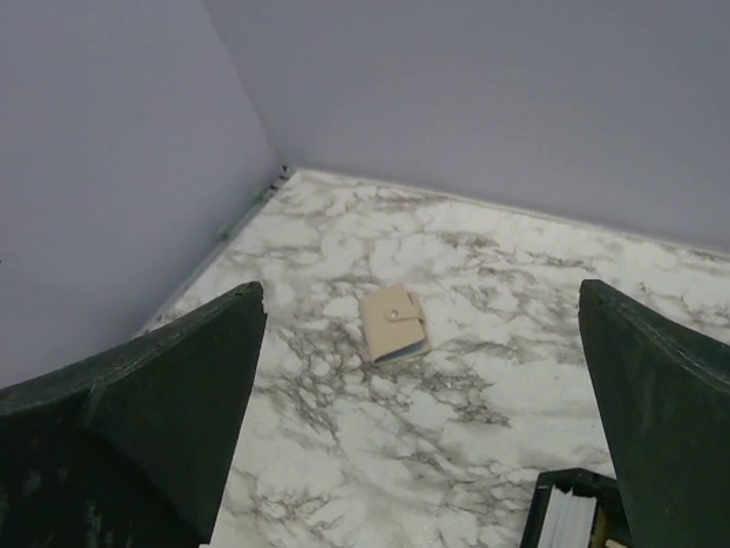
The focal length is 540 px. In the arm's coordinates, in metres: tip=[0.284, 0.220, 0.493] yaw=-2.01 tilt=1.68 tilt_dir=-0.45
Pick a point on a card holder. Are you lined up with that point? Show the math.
Card holder: pixel (573, 478)
Where the gripper would land if lowered vertically: below the image
Gap right in the image ≈ 0.067 m
Gap up in the image ≈ 0.105 m
Image right, in the arm's axes = (cos(yaw), sin(yaw)) = (cos(-2.01), sin(-2.01)) = (-0.425, -0.905)
Image up, in the arm's axes = (-sin(yaw), cos(yaw)) = (0.905, -0.425)
Move = gap right × image right + gap up × image up = 0.067 × (-0.425, -0.905) + 0.105 × (0.905, -0.425) = (0.067, -0.105) m
New position = tip + move = (0.284, 0.220) + (0.067, -0.105) = (0.351, 0.115) m
Length of the move = √(0.067² + (-0.105)²) = 0.125 m
Lined up (within 0.02 m)? 0.125 ≥ 0.02, so no
